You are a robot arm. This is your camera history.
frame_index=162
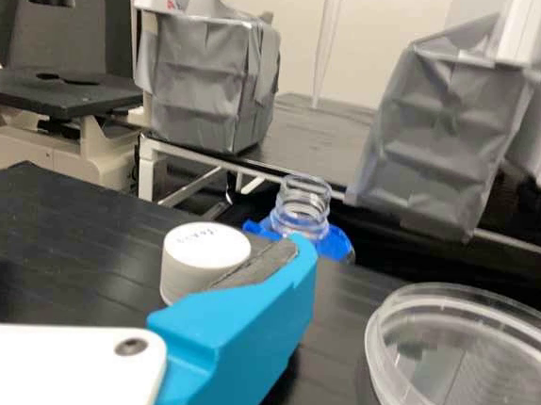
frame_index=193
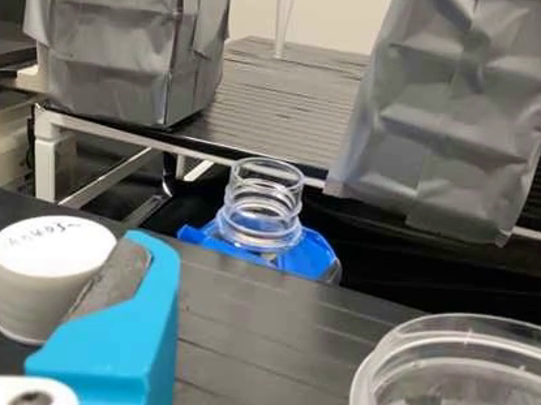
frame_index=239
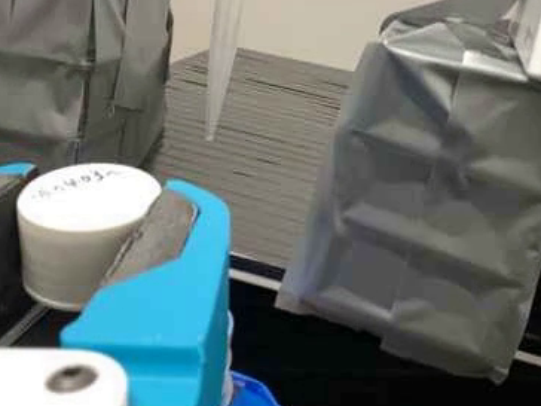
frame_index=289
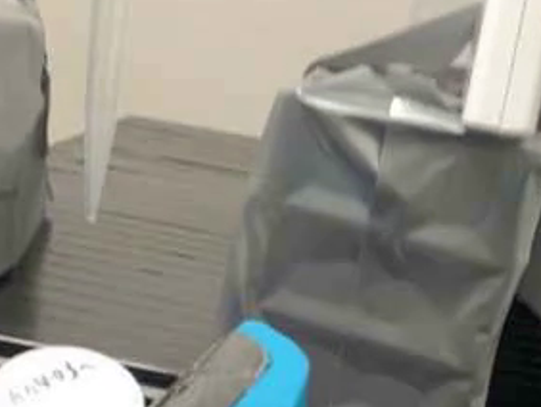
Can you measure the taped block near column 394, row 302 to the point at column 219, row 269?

Somewhere around 188 millimetres.

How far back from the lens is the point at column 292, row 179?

Roughly 255 millimetres from the viewpoint.

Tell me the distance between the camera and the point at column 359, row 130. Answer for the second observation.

Looks like 304 millimetres.

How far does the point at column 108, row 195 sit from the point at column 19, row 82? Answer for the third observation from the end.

Around 230 millimetres, point to point.

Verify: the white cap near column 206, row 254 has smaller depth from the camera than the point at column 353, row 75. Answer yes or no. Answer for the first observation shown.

yes

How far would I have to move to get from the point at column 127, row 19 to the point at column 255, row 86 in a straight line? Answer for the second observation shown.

About 215 millimetres, straight-line.

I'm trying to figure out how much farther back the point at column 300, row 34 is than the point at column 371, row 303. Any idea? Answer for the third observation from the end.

By about 665 millimetres.

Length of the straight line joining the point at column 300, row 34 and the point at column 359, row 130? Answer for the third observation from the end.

Around 621 millimetres.

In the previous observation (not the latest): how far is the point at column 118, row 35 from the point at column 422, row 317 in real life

190 millimetres or so.

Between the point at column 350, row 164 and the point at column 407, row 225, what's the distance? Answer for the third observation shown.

~32 millimetres

